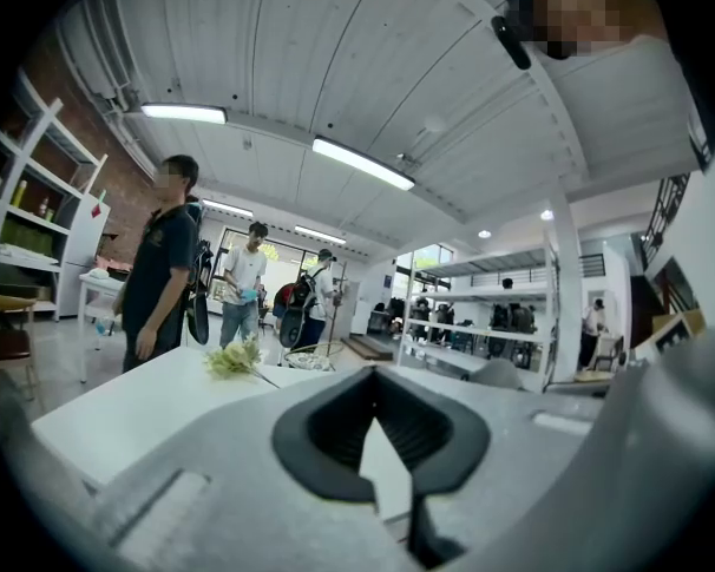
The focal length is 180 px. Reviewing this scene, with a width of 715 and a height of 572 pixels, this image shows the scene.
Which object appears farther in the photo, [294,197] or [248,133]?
[294,197]

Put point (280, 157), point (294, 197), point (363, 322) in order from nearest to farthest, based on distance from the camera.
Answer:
point (280, 157) < point (294, 197) < point (363, 322)

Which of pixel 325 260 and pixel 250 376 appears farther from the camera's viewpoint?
pixel 325 260

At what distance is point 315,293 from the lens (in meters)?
1.939

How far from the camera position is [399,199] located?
2642mm

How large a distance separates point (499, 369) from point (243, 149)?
3.933 m

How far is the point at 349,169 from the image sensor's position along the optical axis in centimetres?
217.3

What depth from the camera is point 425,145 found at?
1549 millimetres

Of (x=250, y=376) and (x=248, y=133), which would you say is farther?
(x=248, y=133)

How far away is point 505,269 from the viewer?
6.240 ft

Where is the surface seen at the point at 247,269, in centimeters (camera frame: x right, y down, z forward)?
(-112.5, -16.3, 166.8)

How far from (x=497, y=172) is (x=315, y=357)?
9.544 feet

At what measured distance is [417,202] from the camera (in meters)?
2.600

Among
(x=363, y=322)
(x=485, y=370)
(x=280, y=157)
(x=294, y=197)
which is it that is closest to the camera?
(x=485, y=370)

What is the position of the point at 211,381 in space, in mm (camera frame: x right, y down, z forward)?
(-406, 267, 389)

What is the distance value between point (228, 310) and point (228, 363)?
1424 mm

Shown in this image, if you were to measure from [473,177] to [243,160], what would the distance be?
10.720 ft

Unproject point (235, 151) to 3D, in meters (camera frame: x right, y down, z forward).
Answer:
(-1.786, -1.922, 1.928)

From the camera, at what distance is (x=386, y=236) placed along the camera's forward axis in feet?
13.487

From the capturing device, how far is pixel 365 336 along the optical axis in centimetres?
495.6

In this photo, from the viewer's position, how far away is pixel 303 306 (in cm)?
188.2

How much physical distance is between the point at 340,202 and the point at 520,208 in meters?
2.858

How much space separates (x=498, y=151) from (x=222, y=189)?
441.9cm
